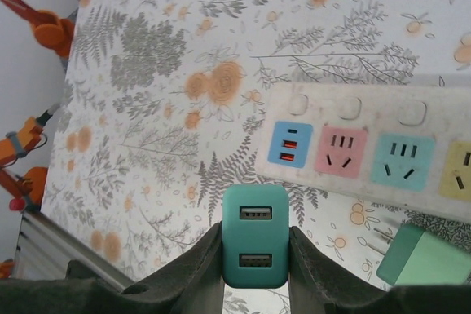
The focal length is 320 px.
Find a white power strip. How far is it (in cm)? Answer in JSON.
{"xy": [432, 150], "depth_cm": 19.4}
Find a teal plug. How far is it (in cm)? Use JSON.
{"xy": [256, 210], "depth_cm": 12.2}
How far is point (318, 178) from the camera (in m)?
0.236
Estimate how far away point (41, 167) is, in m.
0.611
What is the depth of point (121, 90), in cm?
44.2
